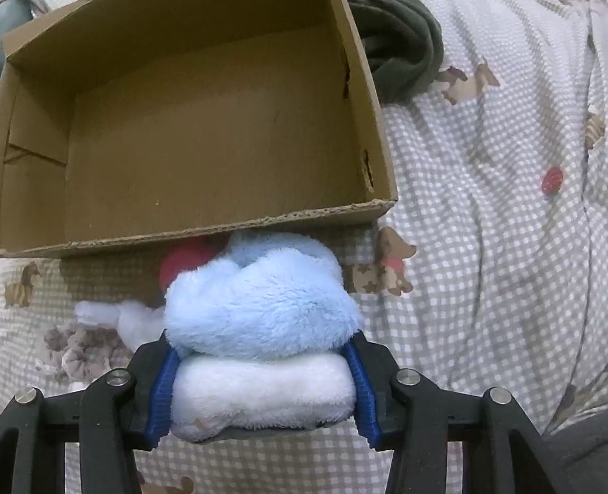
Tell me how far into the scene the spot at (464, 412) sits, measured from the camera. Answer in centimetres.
7.1 centimetres.
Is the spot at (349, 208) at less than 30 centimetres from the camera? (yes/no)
Yes.
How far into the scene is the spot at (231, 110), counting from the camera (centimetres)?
23.5 centimetres.
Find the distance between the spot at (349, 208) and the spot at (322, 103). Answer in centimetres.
13.5 centimetres.
